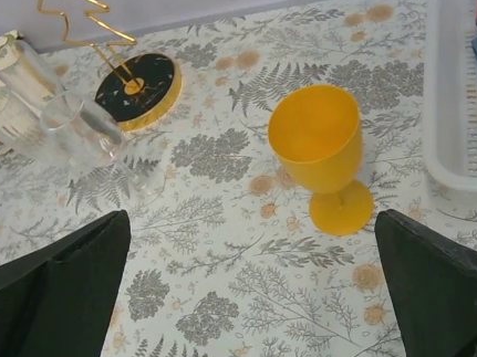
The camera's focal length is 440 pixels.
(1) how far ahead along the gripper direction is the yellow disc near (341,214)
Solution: 8 in
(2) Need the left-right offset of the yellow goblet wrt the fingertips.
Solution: right: 2 in
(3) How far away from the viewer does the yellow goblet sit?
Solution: 17 in
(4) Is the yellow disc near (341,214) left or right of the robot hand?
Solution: right
